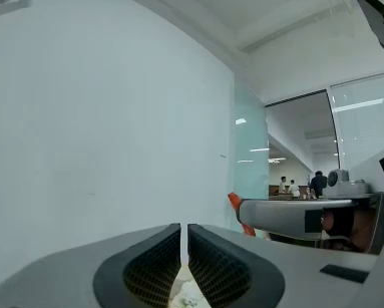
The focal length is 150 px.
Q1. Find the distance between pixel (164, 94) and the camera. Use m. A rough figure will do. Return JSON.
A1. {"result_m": 1.01}

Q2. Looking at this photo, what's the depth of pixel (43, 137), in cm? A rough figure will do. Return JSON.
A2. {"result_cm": 52}

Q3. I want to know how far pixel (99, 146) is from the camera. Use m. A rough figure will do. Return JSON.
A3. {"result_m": 0.70}

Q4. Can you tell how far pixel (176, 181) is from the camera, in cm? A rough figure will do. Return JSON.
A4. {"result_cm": 101}

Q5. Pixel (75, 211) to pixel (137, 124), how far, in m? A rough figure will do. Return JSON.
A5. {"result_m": 0.57}

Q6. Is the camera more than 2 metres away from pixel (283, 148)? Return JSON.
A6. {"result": true}

